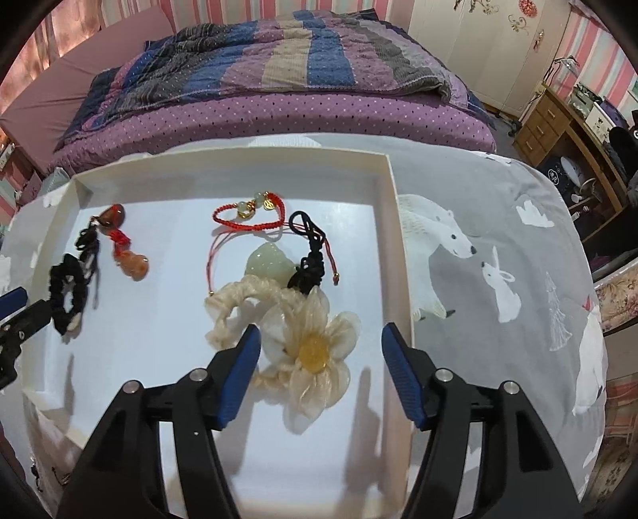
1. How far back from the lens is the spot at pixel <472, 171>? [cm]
21.5 cm.
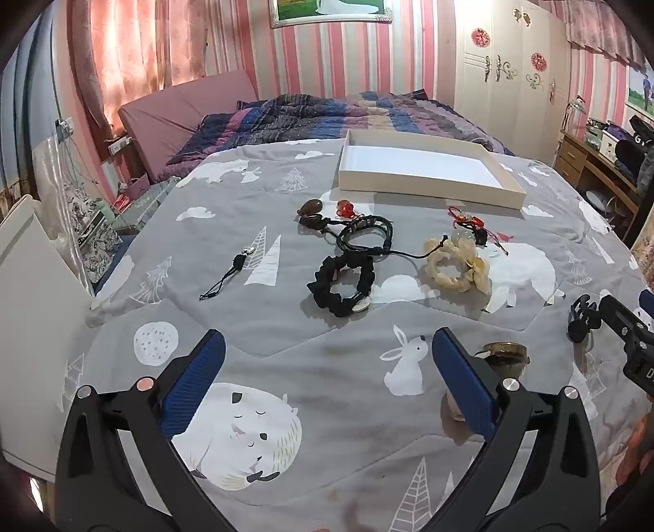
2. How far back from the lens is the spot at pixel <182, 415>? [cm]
6.4 cm.
